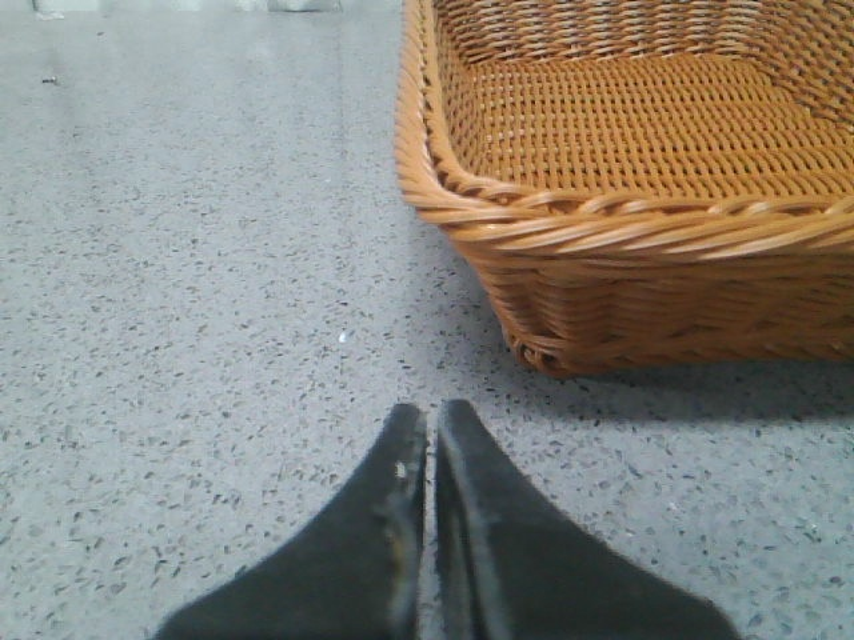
How far across, left or right, is the brown wicker basket @ [629, 227] from the jaws? 4.2 centimetres to the right
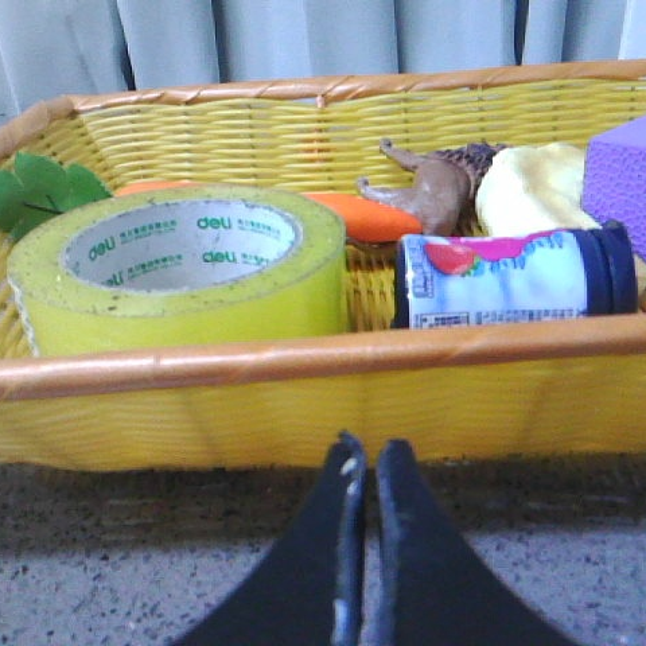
How far across, left or right, is the green leaf @ [28, 193] from the jaws? 14.5 centimetres to the left
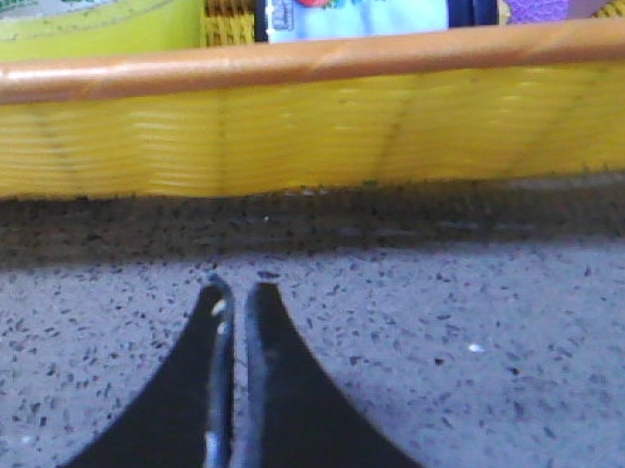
How far across, left or right, is the yellow woven basket @ [204, 141] from the jaws? 0.7 centimetres to the left
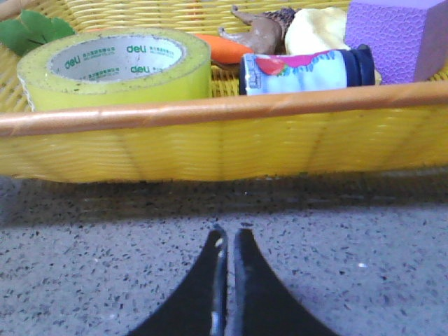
How far across, left or right, is the purple block @ [395, 36] from the jaws? 12.4 centimetres to the right
